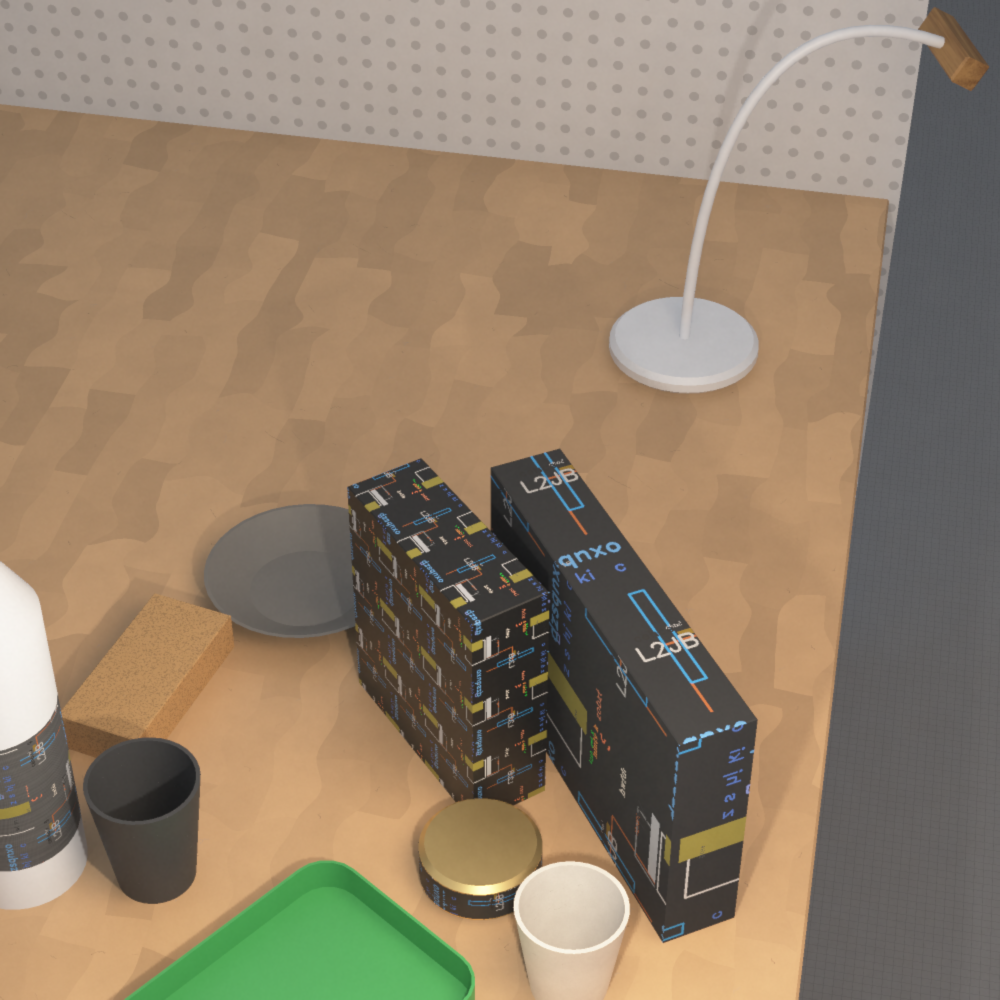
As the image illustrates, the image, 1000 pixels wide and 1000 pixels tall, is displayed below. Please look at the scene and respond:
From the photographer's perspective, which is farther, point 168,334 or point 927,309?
point 927,309

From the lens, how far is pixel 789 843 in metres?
1.450

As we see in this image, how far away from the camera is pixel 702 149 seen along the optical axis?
82.95 inches

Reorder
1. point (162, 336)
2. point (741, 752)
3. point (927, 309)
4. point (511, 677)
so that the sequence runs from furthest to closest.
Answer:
point (927, 309) > point (162, 336) > point (511, 677) > point (741, 752)

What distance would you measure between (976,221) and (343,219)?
1.513 m

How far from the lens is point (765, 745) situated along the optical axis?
152.2 centimetres

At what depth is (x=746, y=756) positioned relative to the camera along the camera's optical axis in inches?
50.92

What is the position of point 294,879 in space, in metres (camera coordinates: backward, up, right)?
(-1.394, -0.257, -0.139)

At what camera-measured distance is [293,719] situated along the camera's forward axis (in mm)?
1542

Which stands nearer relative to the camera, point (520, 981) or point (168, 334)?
point (520, 981)

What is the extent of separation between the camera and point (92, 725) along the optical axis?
4.886 feet

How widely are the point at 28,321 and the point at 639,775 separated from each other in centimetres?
87.0

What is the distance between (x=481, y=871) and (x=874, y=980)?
0.899m

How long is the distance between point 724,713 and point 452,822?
240 mm

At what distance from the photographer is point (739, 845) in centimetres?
135.0

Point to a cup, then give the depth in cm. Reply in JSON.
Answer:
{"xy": [570, 922], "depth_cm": 136.0}

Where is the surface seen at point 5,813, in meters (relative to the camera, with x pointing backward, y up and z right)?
(-1.343, -0.204, -0.322)

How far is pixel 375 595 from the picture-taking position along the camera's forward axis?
147.2 cm
